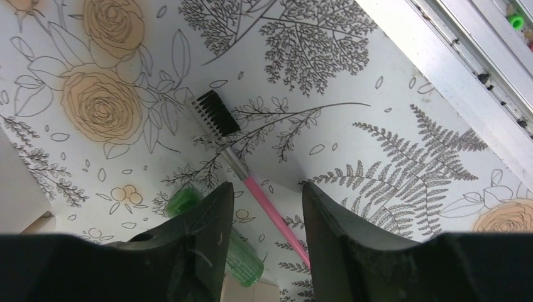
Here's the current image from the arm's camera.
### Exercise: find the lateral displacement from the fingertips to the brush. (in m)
The lateral move that lines the hand up with the brush is 0.027 metres to the left.

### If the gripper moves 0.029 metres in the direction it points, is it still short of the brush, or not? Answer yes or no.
No

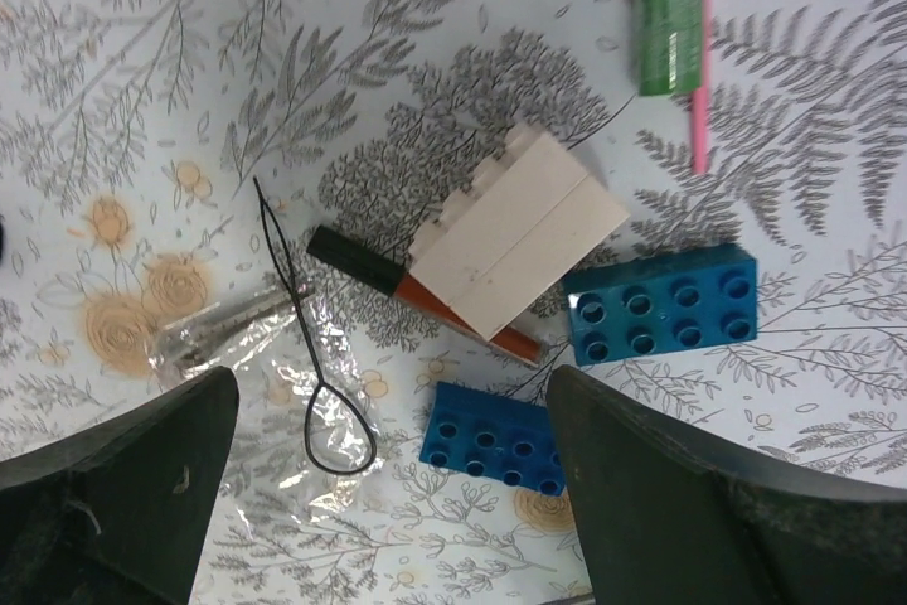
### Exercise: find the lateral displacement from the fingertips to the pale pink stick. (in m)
The lateral move that lines the hand up with the pale pink stick is 0.102 metres to the right.

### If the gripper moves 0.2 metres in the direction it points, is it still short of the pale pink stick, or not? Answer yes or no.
No

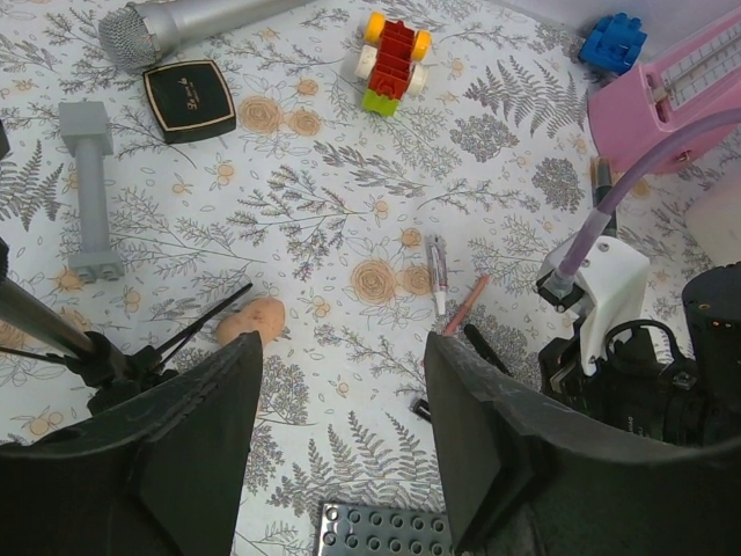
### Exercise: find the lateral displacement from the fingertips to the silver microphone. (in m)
The lateral move that lines the hand up with the silver microphone is 0.164 metres to the left.

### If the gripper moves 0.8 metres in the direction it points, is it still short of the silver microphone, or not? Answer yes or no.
No

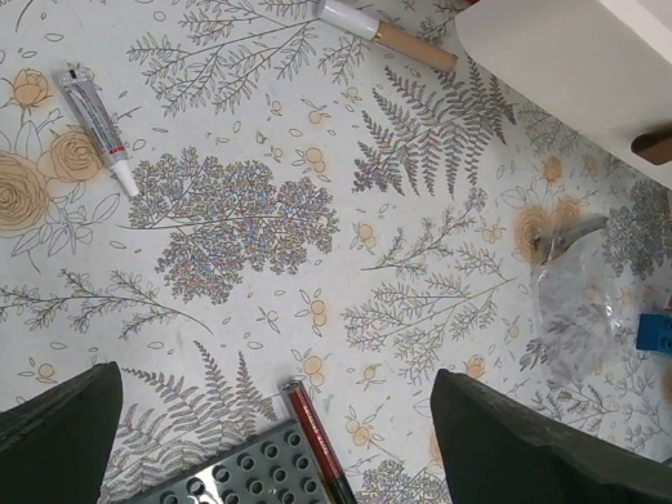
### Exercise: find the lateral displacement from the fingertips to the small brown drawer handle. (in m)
The lateral move that lines the hand up with the small brown drawer handle is 0.219 metres to the right.

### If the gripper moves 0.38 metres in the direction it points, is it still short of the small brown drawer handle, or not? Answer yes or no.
No

